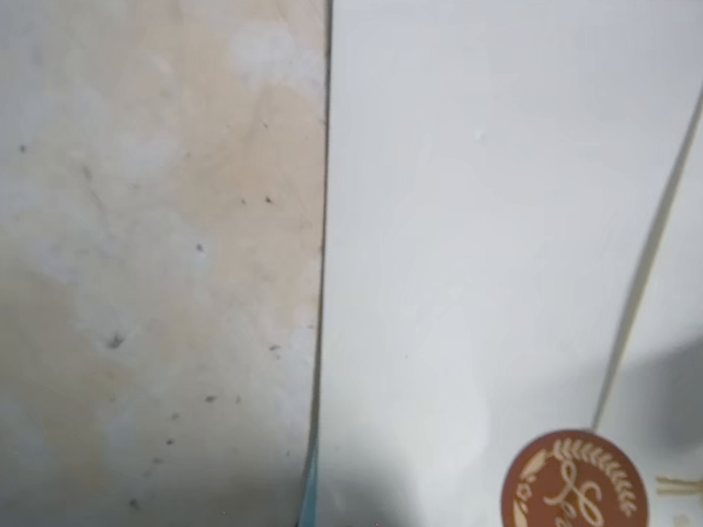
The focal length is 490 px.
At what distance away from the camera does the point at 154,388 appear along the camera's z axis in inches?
3.59

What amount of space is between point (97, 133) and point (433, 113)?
70 mm

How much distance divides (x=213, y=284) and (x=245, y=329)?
1.0 centimetres

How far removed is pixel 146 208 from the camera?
0.10 m

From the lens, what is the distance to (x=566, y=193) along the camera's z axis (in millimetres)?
116

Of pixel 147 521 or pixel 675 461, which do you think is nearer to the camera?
pixel 147 521

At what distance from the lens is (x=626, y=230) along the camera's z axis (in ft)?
0.38

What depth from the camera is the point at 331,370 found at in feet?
0.34

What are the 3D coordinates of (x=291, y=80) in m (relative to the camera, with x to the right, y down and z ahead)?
(-0.013, -0.037, 0.109)

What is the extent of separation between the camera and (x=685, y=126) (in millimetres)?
118

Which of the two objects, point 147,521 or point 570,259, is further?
point 570,259

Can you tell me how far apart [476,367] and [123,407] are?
7.1 cm

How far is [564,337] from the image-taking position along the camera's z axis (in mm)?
111

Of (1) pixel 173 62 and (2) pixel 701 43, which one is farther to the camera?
(2) pixel 701 43

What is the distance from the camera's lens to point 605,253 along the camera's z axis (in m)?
0.11

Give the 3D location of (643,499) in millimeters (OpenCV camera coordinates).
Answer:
(69, 52, 108)

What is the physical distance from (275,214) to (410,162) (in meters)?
0.03

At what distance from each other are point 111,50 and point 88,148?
18 millimetres

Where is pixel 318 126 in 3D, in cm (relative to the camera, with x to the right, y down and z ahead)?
(-0.7, -2.8, 11.0)

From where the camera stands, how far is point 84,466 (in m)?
0.09

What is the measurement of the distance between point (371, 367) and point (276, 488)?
0.03 metres
